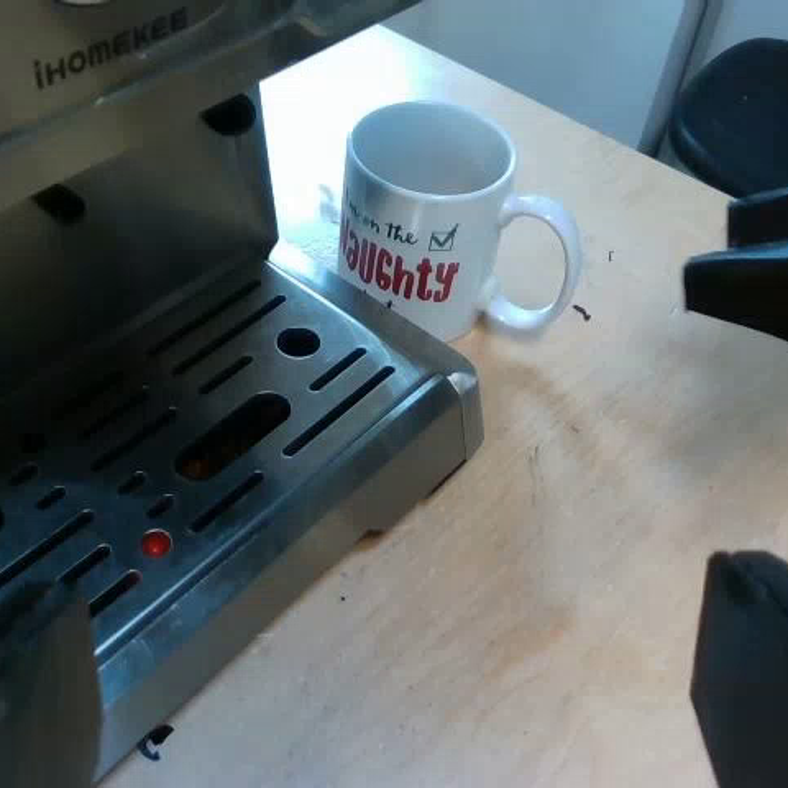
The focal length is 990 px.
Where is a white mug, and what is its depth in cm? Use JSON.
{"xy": [422, 214], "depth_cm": 44.5}
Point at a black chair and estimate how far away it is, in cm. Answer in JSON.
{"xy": [780, 99], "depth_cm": 104.4}
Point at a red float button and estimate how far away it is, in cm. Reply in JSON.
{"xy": [156, 544], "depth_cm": 35.1}
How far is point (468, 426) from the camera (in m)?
0.43
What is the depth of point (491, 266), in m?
0.49
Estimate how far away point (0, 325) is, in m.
0.36
